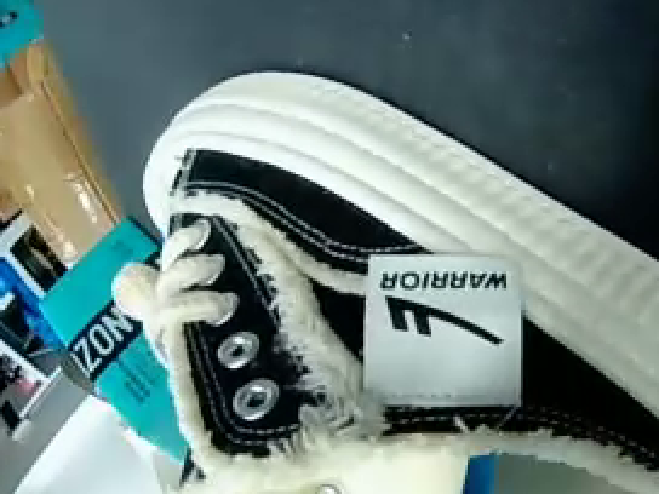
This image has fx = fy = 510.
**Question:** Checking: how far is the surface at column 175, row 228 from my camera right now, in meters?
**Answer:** 0.169 m.

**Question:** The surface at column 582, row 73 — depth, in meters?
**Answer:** 0.096 m.

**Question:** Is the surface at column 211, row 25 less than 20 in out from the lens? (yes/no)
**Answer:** Yes.

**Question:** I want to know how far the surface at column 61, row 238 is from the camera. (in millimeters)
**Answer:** 857 mm.

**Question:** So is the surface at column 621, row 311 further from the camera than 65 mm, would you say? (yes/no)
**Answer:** Yes.

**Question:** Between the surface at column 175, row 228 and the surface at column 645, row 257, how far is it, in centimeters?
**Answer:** 14.3 cm.

